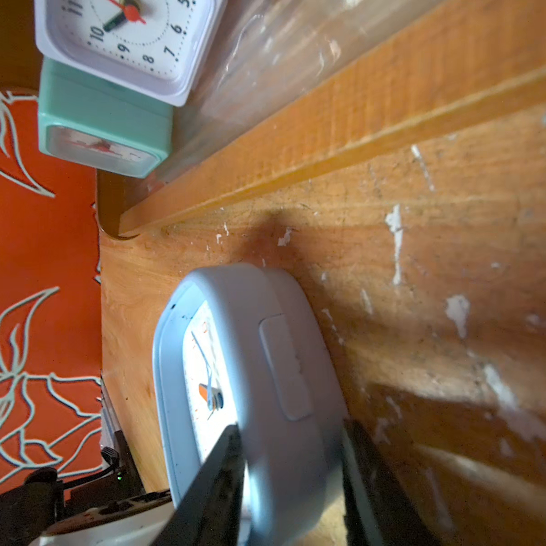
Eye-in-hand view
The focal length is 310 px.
What distance is the light-blue square alarm clock @ (x=102, y=126) from the robot's fingertips?
Around 0.163 metres.
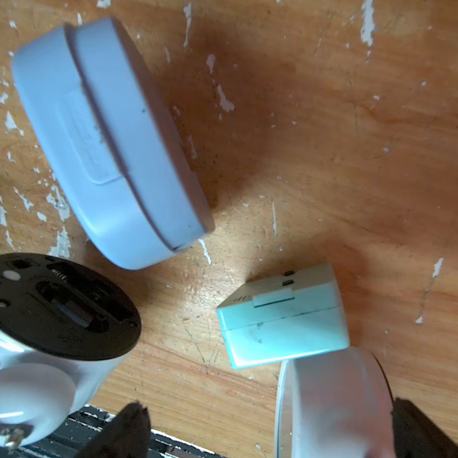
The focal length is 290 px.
What distance is the teal cube clock from the robot's fingertips?
Around 0.049 metres.
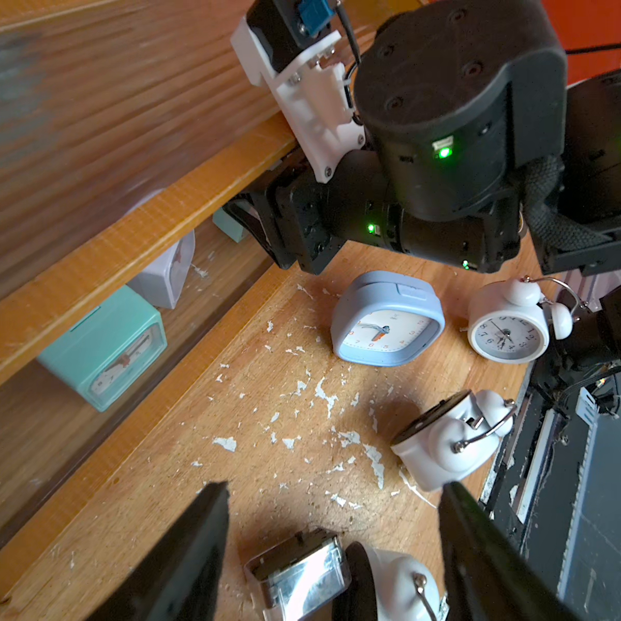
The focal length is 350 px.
What distance is the teal cube clock from the robot's fingertips?
Around 0.167 metres.
